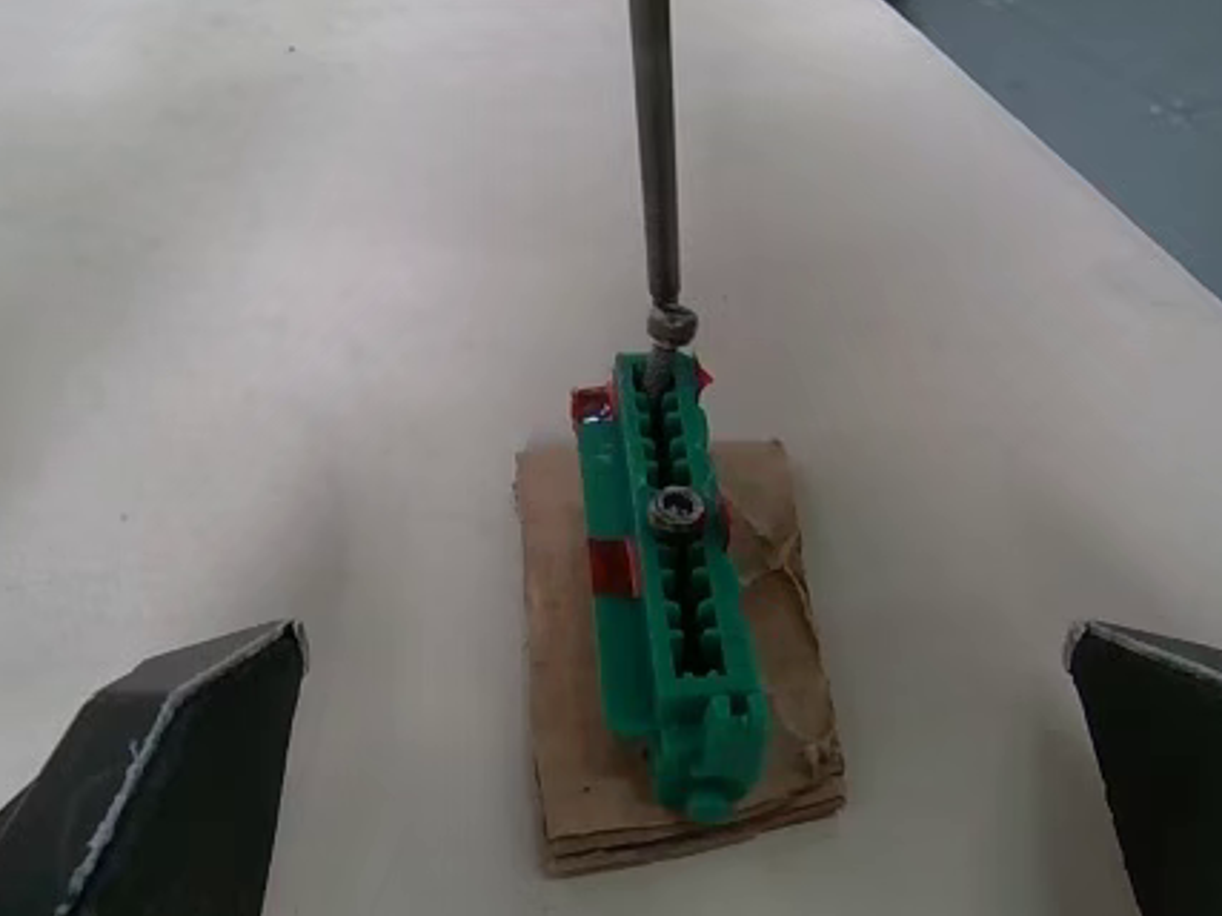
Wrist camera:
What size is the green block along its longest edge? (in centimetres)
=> 5
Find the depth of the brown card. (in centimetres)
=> 10
